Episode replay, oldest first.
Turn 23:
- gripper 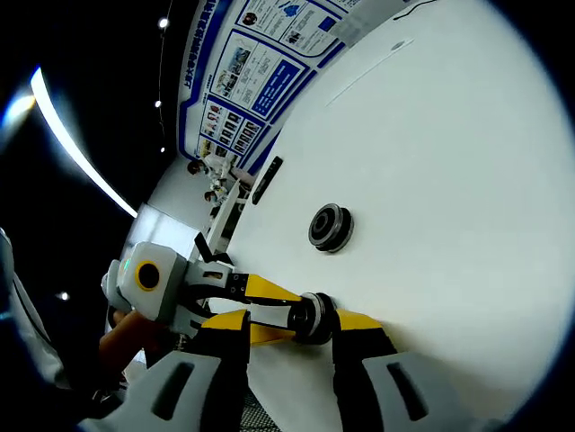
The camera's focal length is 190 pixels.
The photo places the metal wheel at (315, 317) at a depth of 12.1 cm.
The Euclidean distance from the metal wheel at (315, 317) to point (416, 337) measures 7.1 cm.
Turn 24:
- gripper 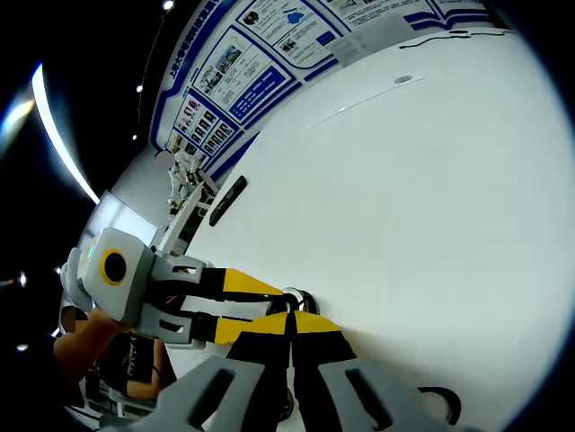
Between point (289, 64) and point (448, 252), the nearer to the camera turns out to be point (448, 252).
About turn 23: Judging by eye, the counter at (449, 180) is 9.0 cm from the camera.
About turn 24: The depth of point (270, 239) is 24.2 cm.
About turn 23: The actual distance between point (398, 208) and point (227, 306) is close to 38.3 cm.
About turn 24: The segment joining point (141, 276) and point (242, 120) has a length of 276.3 cm.
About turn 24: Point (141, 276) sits 11.8 cm from the camera.
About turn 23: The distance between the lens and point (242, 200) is 205.2 cm.
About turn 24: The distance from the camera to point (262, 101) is 206.0 cm.
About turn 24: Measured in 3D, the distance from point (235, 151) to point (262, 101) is 110.2 cm.
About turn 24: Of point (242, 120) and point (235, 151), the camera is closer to point (242, 120).
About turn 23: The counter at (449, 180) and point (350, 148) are 15.2 cm apart.
